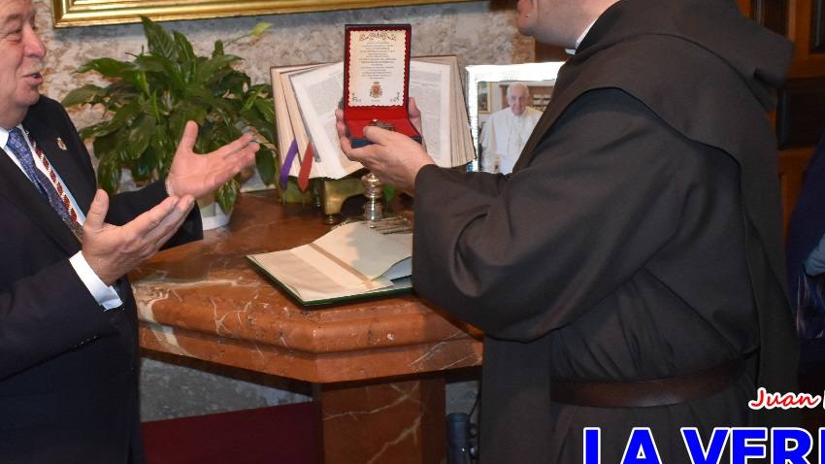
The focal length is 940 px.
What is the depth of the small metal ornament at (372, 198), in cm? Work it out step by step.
Edge pixels: (370, 172), (375, 222)
Real size: about 16.4 cm
Size in pixels = sqrt((375 - 370)^2 + (222 - 172)^2) = 50 px
Depth = focal length * real size / size in pixels = 940 * 16.4 / 50 = 308.3 cm
